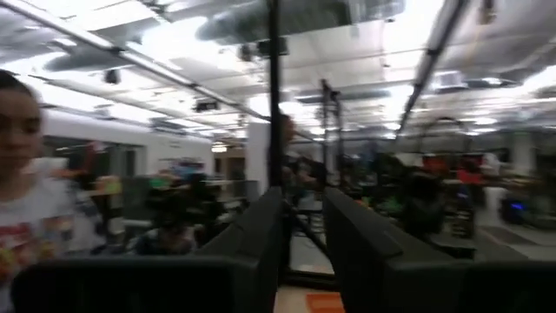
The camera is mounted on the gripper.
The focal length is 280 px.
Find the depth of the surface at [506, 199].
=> 4.05 meters
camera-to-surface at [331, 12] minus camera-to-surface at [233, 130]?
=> -2.17 meters
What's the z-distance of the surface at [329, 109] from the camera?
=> 4.53 meters
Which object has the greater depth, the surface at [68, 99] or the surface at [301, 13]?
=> the surface at [68, 99]
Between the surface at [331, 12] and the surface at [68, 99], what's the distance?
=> 3.96 meters
